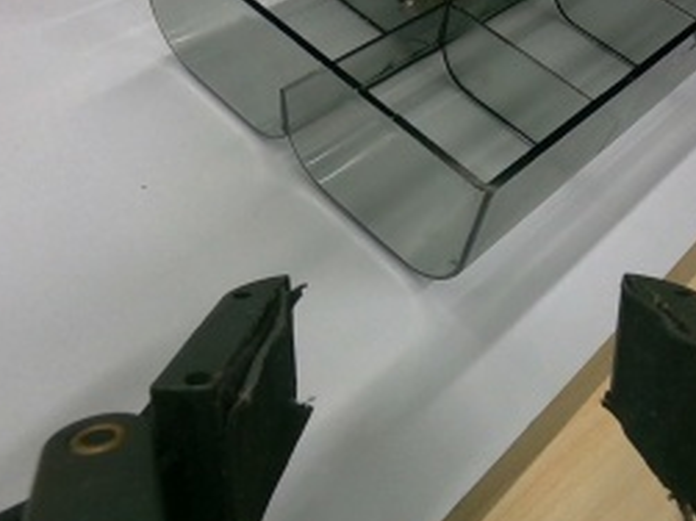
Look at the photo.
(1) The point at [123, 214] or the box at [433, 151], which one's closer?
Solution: The box at [433, 151].
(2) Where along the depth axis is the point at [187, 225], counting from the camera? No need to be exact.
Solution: 16 centimeters.
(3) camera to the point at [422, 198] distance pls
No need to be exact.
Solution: 13 centimeters.
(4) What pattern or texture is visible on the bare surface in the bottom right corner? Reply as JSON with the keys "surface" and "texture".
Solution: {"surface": "light brown wood", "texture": "faint wood grain"}
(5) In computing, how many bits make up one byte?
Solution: Eight bits
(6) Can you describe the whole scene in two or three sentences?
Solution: A see-through, smoky grey container with dividers sits on a white surface at the top of the view. Two dark gripper fingers with worn, frayed padding reach in from the lower corners. A strip of light wood shows at the lower right.
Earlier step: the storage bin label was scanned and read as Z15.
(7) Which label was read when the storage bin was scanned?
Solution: The storage bin label was read as Z15.
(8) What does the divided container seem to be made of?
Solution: It seems to be made of clear, grey-tinted plastic.
